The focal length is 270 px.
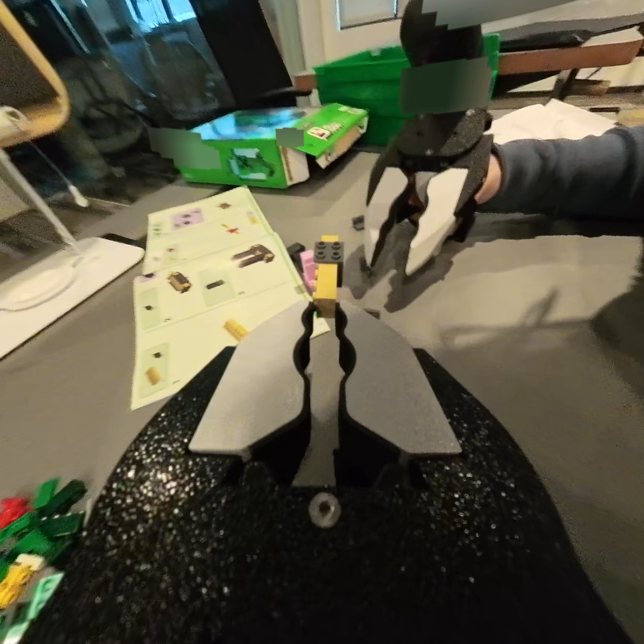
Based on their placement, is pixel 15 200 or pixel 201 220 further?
pixel 15 200

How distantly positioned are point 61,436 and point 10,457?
1.42 inches

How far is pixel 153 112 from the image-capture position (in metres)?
3.173

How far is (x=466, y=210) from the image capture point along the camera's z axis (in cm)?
21.9

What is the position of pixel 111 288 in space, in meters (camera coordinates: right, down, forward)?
(-0.268, -0.043, 0.343)

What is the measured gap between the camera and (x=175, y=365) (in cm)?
24.4

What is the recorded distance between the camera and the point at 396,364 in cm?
8.9

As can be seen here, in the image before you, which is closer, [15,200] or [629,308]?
[629,308]

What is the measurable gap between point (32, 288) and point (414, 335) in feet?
1.538

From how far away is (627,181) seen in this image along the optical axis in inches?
10.33

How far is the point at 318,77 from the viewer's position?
0.544m

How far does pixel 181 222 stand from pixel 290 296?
0.930 feet

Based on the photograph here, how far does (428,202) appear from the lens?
0.229 meters

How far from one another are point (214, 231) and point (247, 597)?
42.9cm

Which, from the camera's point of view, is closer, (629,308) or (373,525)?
(373,525)

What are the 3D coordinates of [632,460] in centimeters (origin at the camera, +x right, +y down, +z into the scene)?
(17.6, 7.8, 15.3)

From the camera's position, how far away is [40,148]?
2875 millimetres

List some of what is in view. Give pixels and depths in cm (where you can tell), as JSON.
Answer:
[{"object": "open instruction booklet", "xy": [209, 289], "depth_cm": 29.9}, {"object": "green cardboard set box", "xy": [271, 150]}, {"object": "green plastic crate", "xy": [355, 83], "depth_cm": 50.8}, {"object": "grey table", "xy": [488, 348], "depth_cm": 21.3}, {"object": "tan-and-dark-grey brick assembly", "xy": [327, 278], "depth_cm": 13.6}]
